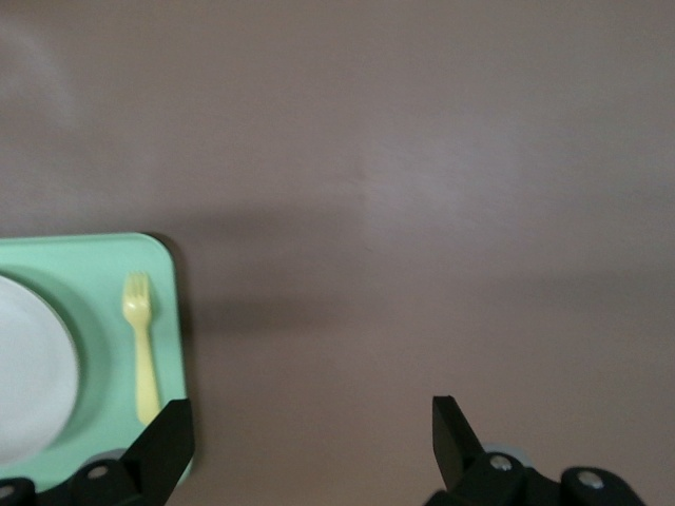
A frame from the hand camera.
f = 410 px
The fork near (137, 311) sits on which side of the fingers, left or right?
My answer: left.
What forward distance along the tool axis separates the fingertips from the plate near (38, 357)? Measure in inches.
Looks like 9.4 in.
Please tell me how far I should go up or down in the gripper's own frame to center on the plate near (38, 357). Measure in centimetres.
The up/down move of the end effector in its own frame that lines it up with the plate near (38, 357) is 7.2 cm down.
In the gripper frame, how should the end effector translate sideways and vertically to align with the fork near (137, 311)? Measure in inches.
To line the gripper up with the fork near (137, 311) in its own frame, it should move 7.3 in to the left and 0.9 in down.
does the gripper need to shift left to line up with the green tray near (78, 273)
yes
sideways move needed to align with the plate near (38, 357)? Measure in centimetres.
29.1 cm to the left to line up with the plate near (38, 357).
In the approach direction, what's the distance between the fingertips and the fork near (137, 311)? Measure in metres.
Roughly 0.235 m.
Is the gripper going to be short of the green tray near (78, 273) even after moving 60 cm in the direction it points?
no
